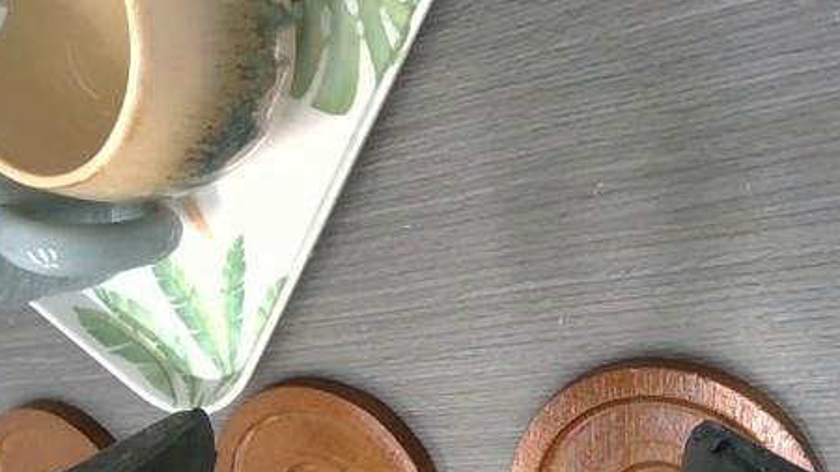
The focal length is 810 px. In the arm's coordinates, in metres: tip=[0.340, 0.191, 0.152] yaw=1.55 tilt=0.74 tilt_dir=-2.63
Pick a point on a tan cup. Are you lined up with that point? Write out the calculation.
Tan cup: at (163, 96)
Going straight down, the gripper lands at: (622, 298)
Error right in the image ≈ -0.107 m
Error up in the image ≈ 0.064 m
Image right, in the arm's axes = (cos(yaw), sin(yaw)) = (cos(1.55), sin(1.55)) = (0.021, 1.000)
Image up, in the arm's axes = (-sin(yaw), cos(yaw)) = (-1.000, 0.021)
Move = error right * image right + error up * image up = -0.107 * (0.021, 1.000) + 0.064 * (-1.000, 0.021) = (-0.066, -0.106) m
New position = tip + move = (0.340, 0.191) + (-0.066, -0.106) = (0.274, 0.085) m
Length of the move = sqrt((-0.066)^2 + (-0.106)^2) = 0.125 m
Lined up (within 0.02 m)? 0.125 >= 0.02, so no
